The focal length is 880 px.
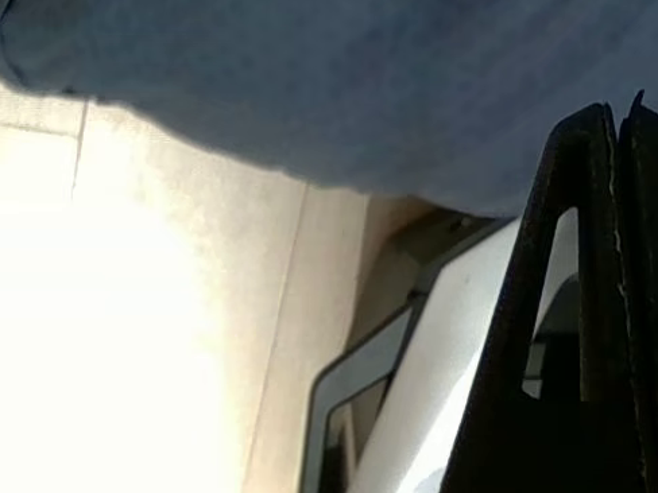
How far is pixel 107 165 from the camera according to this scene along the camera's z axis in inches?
39.42

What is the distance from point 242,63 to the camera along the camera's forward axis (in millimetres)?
270

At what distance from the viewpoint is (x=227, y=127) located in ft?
0.994

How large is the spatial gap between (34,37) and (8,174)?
2.386 feet

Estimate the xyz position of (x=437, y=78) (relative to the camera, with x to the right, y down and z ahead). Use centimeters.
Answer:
(3.2, -5.0, 25.6)

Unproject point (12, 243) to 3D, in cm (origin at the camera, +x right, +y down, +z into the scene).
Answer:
(-32.7, -0.7, 103.4)

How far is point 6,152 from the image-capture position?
0.992 meters

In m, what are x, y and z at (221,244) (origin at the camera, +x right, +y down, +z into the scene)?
(-0.110, -0.004, 1.008)

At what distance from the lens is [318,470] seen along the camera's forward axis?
799 millimetres

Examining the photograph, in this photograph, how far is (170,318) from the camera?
104.3cm

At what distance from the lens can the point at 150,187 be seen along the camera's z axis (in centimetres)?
101.3

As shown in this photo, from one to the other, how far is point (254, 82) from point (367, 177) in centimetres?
6.0

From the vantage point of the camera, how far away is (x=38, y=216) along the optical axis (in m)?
1.023

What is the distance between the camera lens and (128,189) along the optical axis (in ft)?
3.326
